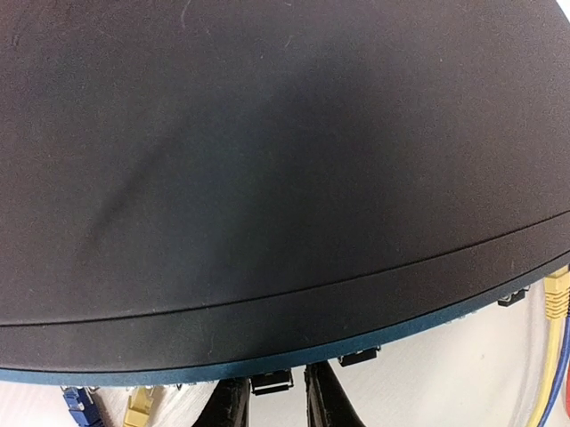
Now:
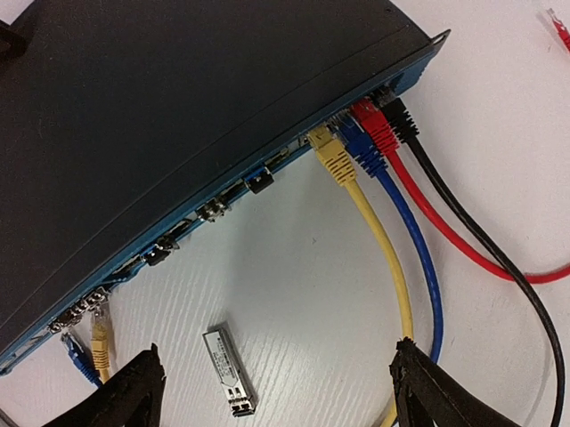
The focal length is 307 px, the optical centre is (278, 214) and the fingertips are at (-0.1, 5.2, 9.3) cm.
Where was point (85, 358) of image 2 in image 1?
[94, 416]
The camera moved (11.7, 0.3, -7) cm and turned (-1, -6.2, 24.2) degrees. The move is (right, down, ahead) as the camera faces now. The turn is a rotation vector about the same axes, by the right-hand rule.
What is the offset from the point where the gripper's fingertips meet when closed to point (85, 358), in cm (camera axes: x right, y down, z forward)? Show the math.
Same point in image 1: (94, 416)
Lens distortion: too large to triangulate
Depth ≈ 17.8 cm
Right of the camera ≈ -14.3 cm
Down from the camera ≈ 10.7 cm
From the fingertips = (right, down, depth) − fingertips = (-14.3, 10.7, 17.8) − (-0.1, 5.2, 9.3) = (-14.2, 5.5, 8.5) cm
Between the fingers? no
